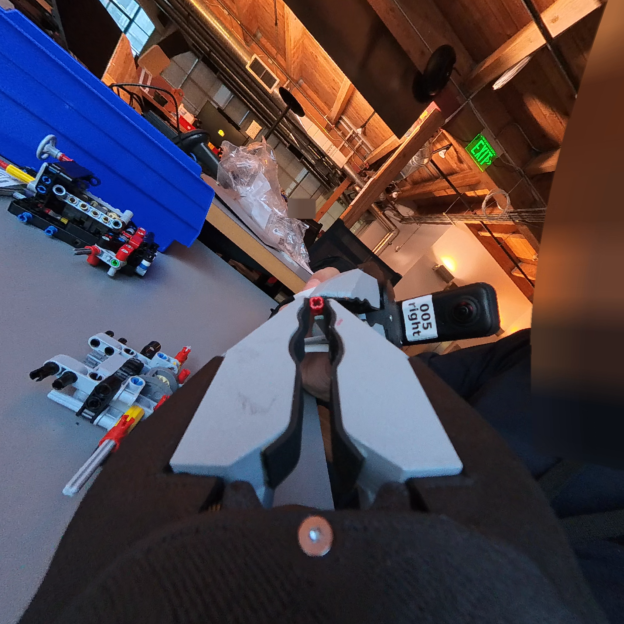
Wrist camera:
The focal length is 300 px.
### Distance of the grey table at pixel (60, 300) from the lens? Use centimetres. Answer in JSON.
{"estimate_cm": 19.1}

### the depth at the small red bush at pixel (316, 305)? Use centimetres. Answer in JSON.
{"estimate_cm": 13.9}

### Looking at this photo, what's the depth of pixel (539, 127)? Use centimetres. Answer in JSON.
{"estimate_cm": 334.5}

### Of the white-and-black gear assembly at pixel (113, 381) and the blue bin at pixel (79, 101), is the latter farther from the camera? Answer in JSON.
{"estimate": true}

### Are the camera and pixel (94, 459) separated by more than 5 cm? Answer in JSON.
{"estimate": true}

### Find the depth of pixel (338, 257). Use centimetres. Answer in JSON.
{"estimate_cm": 133.3}

